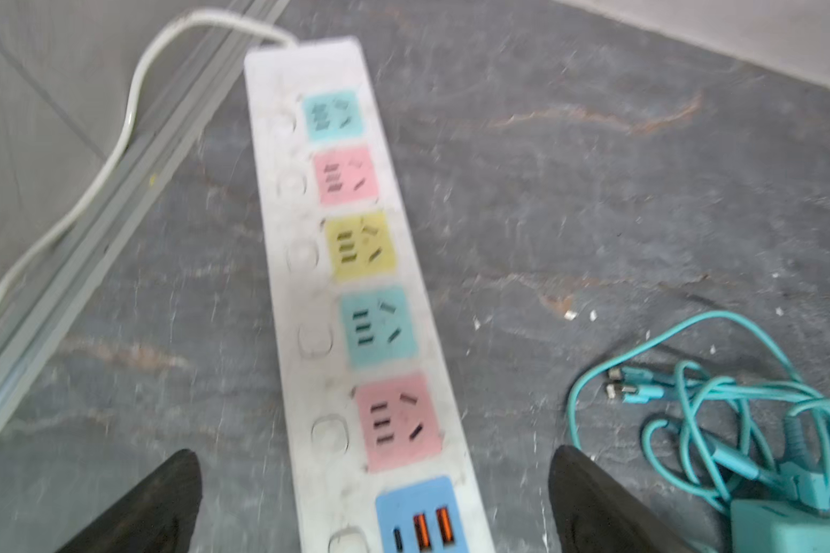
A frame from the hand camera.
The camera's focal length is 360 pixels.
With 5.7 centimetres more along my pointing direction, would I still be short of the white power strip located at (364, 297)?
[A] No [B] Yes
B
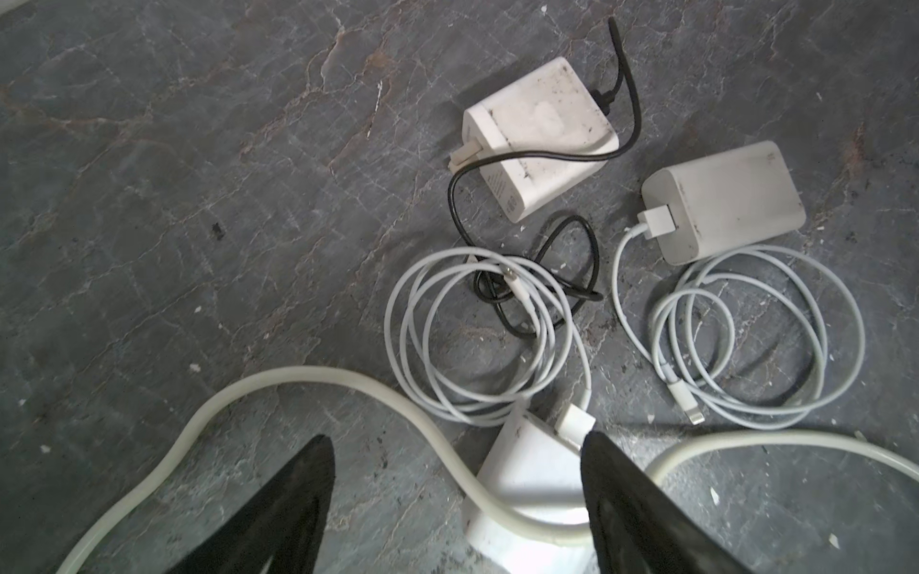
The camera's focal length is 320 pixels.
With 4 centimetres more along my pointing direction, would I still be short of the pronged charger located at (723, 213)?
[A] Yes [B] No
A
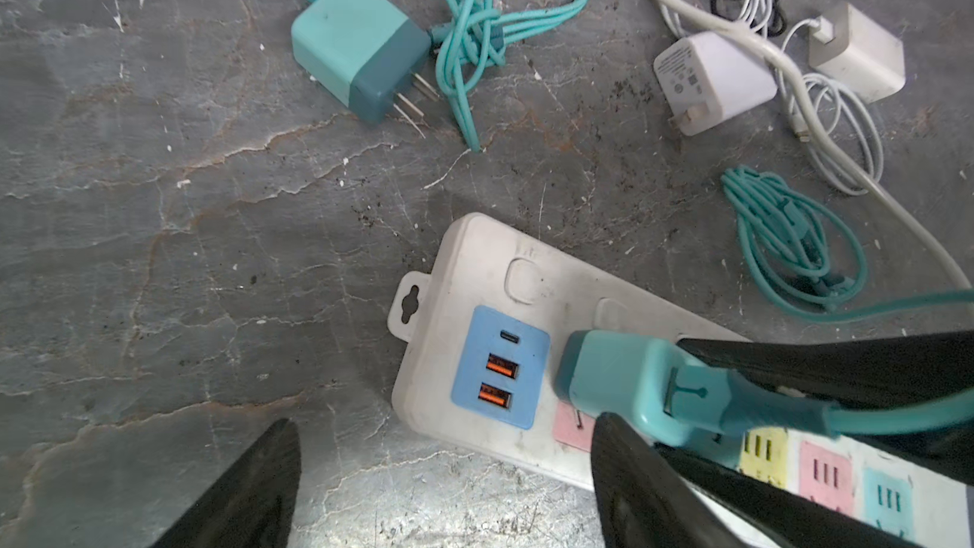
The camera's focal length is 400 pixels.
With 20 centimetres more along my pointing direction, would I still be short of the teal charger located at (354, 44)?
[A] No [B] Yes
A
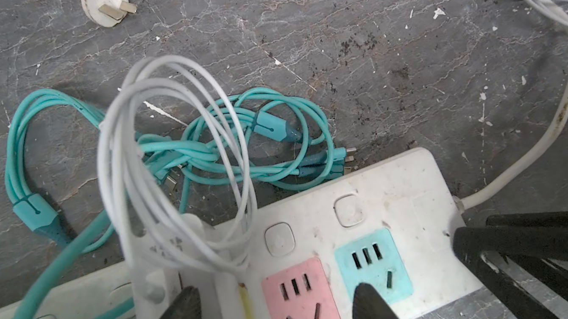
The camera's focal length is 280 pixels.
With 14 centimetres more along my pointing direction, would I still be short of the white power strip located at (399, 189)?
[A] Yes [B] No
B
